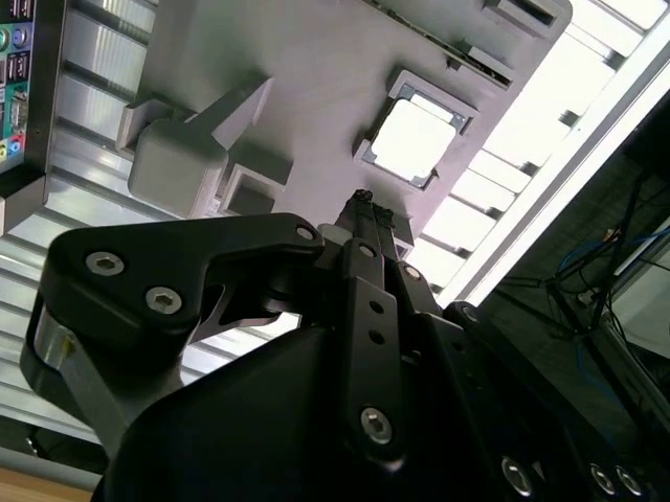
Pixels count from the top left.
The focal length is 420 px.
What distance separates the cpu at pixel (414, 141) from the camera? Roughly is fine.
0.26 metres
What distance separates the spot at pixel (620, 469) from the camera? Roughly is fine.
0.08 metres
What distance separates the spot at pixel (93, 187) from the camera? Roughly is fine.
0.31 metres
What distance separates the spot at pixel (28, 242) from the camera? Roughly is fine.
0.34 metres
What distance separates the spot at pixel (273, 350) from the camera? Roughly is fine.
0.08 metres
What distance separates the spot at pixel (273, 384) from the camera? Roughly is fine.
0.07 metres
